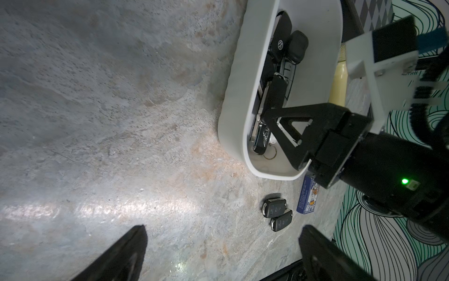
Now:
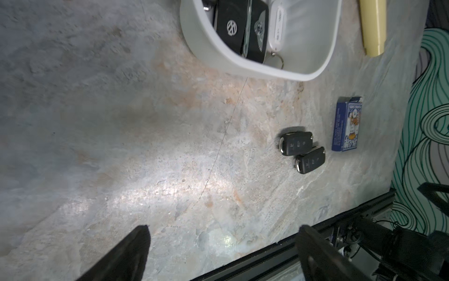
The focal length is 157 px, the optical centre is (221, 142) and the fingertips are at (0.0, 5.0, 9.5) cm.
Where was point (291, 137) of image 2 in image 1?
[271, 204]
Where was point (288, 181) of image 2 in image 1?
[263, 236]
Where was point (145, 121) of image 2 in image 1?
[175, 190]
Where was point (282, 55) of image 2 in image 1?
[276, 147]
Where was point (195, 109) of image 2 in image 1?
[211, 181]
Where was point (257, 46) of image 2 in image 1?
[263, 144]
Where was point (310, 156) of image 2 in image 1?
[282, 218]
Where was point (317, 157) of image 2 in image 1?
[287, 218]
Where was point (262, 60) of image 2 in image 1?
[264, 151]
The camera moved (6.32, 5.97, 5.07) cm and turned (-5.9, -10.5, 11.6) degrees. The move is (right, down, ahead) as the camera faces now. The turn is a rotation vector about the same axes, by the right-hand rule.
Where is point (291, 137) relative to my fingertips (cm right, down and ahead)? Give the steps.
Same point in image 1: (271, 204)
Lens distortion: small, but non-square pixels can throw off triangulation
Depth by eye ~ 23.4 cm
Right of the camera = (x - centre x) * depth / focal length = (291 - 221) * 23.4 / 157 = 10.4 cm
Down from the camera = (y - centre y) * depth / focal length = (137 - 142) * 23.4 / 157 = -0.7 cm
Offset = (right, down, depth) - fingertips = (10.4, -0.7, 23.4) - (0.0, 5.0, 9.5) = (10.4, -5.7, 13.9) cm
Is that point where the fingertips would close? no
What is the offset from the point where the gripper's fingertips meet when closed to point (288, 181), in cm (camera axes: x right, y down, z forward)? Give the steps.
Same point in image 1: (263, 236)
Lens distortion: small, but non-square pixels can throw off triangulation
Depth by eye ~ 27.0 cm
Right of the camera ~ 11.5 cm
Down from the camera ~ 6.3 cm
Offset = (right, down, depth) - fingertips = (11.5, 6.3, 27.0) - (0.0, 5.0, 9.5) = (11.5, 1.3, 17.5) cm
Is that point where the fingertips would close? no
